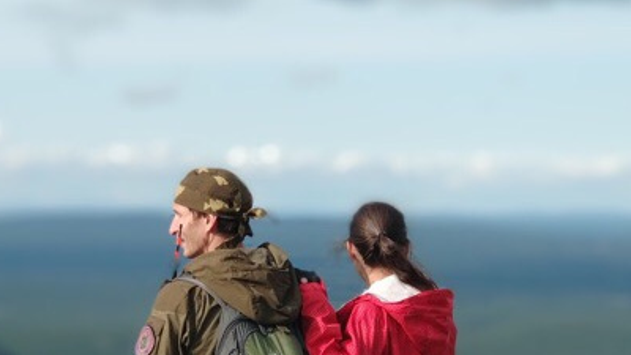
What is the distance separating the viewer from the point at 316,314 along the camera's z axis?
33.7ft

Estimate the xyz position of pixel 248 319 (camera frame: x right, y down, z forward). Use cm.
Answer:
(-46, 98, 978)

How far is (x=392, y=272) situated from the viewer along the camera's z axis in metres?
10.7

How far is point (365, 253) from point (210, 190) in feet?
4.51

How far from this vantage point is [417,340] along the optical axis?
34.8ft

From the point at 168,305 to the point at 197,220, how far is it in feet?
2.39

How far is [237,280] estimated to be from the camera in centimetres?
987

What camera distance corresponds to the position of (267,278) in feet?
32.7

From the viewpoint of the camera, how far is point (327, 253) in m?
11.7

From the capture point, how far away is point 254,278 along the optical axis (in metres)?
9.91

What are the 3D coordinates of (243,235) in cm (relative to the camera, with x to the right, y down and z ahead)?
(-53, 43, 1040)

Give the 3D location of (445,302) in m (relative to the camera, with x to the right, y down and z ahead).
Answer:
(0.97, 0.94, 10.74)

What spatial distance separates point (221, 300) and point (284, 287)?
1.70 feet

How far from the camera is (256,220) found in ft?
36.7

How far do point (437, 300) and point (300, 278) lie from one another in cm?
106

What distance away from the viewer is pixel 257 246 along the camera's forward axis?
10.3 meters
